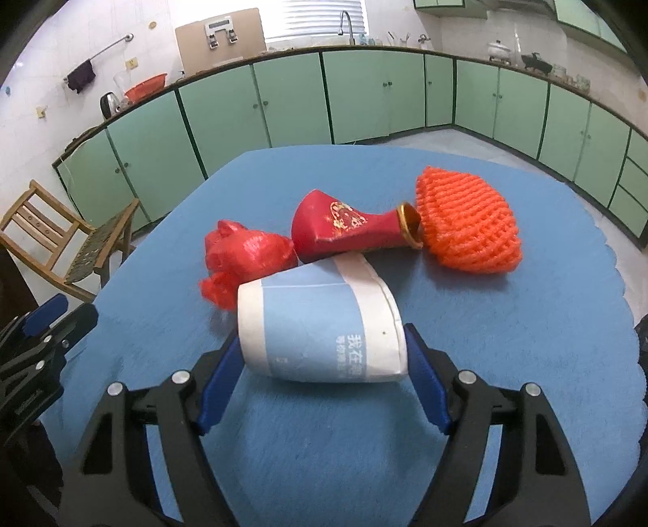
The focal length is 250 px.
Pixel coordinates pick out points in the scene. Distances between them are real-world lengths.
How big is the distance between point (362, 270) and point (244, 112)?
1437mm

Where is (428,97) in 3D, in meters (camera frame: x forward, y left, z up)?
(1.601, -0.860, 1.403)

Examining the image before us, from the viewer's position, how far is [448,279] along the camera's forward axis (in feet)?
0.544

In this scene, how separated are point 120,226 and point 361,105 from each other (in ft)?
5.151

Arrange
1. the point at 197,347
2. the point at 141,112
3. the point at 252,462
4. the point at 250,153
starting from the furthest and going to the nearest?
the point at 141,112, the point at 250,153, the point at 197,347, the point at 252,462

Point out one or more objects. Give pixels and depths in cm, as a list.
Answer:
- paper cup (320, 328): 10.6 cm

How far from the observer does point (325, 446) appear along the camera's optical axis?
4.09 inches

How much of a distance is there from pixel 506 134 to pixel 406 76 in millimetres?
951

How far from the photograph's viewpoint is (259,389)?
0.428 feet

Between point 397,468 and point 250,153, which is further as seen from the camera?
point 250,153

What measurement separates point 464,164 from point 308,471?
0.373 meters

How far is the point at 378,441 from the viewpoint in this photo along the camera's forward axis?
0.335 feet

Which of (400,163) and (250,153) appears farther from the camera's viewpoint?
(250,153)

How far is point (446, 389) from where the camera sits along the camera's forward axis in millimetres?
68

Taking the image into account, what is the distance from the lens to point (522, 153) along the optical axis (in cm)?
138.9

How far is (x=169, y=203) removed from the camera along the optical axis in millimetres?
1265

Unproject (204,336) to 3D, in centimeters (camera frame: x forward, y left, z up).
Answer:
(16.0, 8.8, -5.1)

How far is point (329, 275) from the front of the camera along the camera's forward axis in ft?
0.433
